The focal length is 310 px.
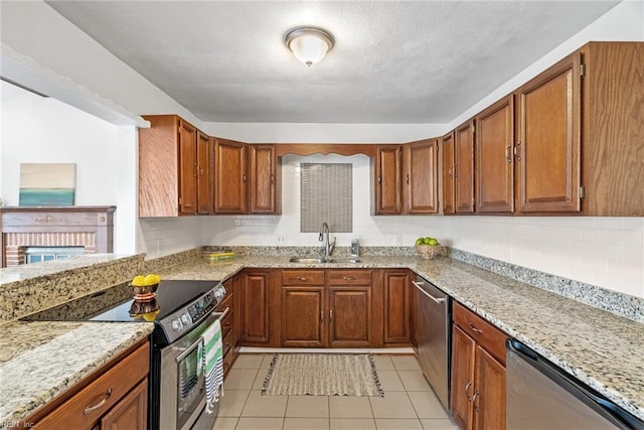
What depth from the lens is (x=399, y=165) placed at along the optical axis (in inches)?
135

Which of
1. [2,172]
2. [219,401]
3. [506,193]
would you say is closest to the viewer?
[506,193]

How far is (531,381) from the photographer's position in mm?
1273

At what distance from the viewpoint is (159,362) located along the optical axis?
1.42 meters

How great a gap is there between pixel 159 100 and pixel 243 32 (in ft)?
4.24

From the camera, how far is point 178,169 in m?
2.38

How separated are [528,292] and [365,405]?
141 centimetres

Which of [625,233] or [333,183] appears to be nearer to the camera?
[625,233]

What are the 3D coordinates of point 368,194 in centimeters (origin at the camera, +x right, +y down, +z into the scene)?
(56, -24, 374)

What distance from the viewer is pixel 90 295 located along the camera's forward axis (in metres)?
1.78

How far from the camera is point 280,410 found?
2.28 meters

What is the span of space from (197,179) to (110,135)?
1062 mm

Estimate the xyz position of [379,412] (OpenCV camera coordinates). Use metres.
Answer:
(0.42, 1.43, 2.26)

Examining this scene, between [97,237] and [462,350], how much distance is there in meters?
2.95

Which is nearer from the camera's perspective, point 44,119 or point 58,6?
point 58,6

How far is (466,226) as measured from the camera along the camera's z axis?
3.25m

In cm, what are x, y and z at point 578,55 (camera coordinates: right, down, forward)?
(112, -70, 136)

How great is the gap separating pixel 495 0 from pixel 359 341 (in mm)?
2875

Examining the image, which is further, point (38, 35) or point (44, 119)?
point (44, 119)

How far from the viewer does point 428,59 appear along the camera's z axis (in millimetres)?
2178

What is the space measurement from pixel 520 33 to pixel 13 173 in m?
4.30

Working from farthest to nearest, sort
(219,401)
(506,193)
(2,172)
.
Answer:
(2,172) > (219,401) > (506,193)

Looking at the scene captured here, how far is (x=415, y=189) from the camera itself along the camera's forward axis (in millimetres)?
3326
